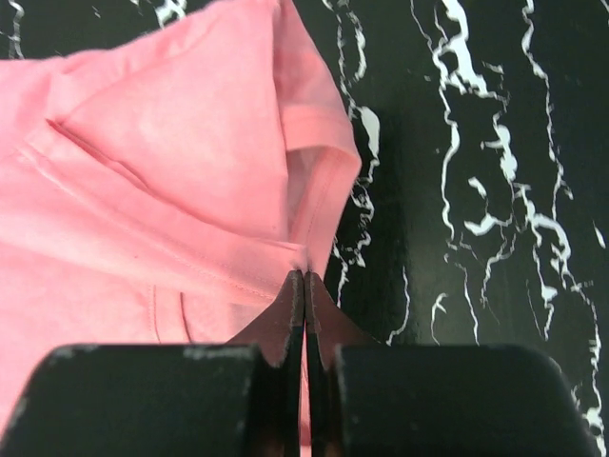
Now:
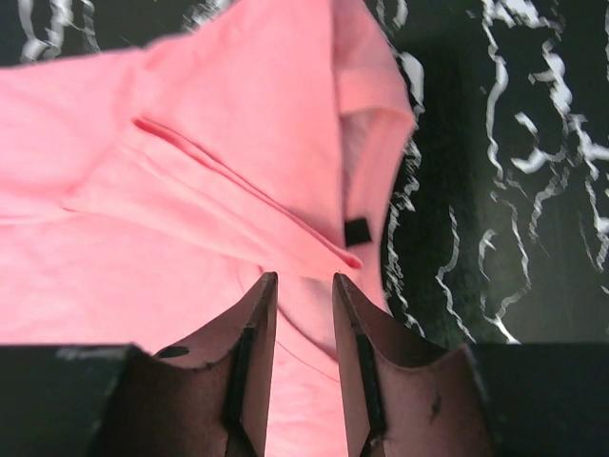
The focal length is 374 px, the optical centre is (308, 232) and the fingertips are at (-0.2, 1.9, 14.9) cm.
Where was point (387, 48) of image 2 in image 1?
[338, 91]
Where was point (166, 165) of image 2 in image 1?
[73, 173]
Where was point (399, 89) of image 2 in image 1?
[347, 130]
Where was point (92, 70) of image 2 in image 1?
[2, 73]
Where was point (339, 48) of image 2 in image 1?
[284, 83]
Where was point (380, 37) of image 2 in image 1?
[329, 79]
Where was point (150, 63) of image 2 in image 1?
[72, 68]
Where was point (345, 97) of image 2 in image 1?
[290, 134]
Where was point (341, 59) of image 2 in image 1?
[286, 94]
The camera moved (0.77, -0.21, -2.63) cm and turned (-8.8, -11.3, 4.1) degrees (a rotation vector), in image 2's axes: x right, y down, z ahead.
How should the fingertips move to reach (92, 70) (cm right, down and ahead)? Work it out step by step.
Match in image 1: (2, 73)
Lens distortion: small
Without the rotation = (2, 73) rotated by (8.8, 11.3, -4.1) degrees = (82, 46)
Parallax in y = 46 - 70 = -24 px
Pixels from centre = 46 - 232 = -186 px
Depth = (focal length * move down - pixels from centre * move ahead) / parallax = (374 * (-0.21) - (-186) * (-2.63)) / (-24) = (-78.54 - 489.18) / (-24) = -567.72 / (-24) = 23.7 cm
Right of the camera: about -13.9 cm
Down from the camera: about -10.4 cm
Offset = (right, down, depth) - fingertips = (-13.9, -10.4, 23.7) - (-0.2, 1.9, 14.9) = (-13.7, -12.3, 8.8) cm
If I closed now, would that point be between the fingertips? no
